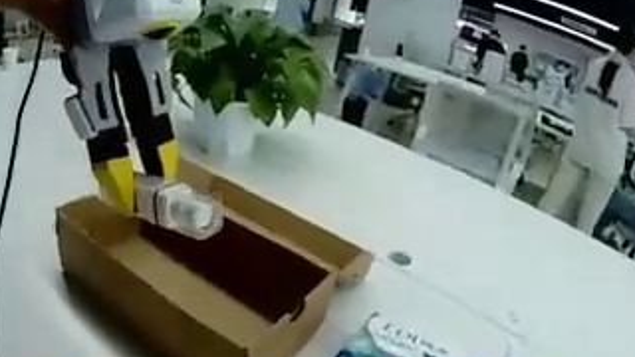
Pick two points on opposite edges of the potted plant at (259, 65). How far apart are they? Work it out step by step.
Actual size ≈ 25.6 cm
Opposite edges: (194, 98), (306, 42)
Apparent size = √((306 − 194)² + (98 − 42)²) = 125 px
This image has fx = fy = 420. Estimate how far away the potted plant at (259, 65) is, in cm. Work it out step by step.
Distance = focal length × actual size ÷ apparent size = 420 × 25.6 ÷ 125 = 86.0 cm
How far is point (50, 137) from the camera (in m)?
0.84
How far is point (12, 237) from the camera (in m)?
0.52
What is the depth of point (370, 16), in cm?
510.6
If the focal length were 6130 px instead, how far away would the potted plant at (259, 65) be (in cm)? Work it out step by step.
Distance = focal length × actual size ÷ apparent size = 6130 × 25.6 ÷ 125 = 1255.4 cm
